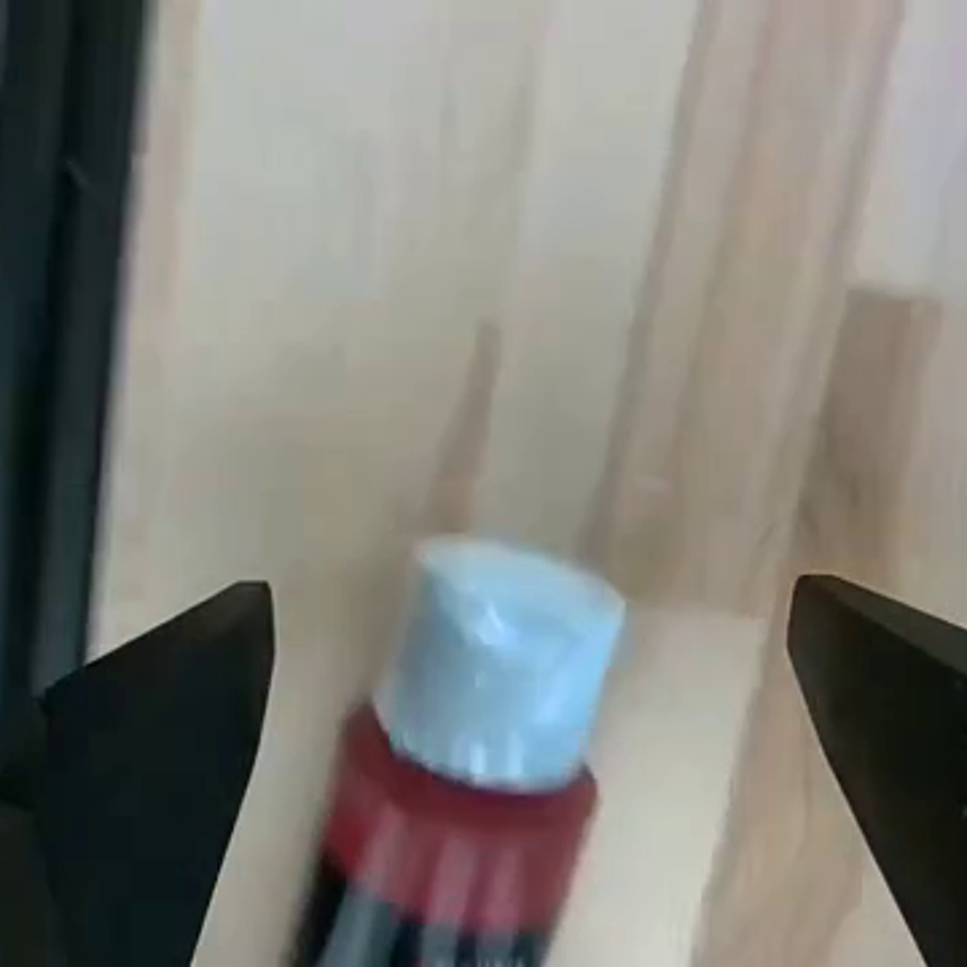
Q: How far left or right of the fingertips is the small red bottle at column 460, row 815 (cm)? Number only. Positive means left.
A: +1.2
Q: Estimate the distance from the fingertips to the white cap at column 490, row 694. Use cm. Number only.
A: 1.4
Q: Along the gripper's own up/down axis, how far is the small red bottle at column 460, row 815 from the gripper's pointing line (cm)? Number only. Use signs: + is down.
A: +1.6
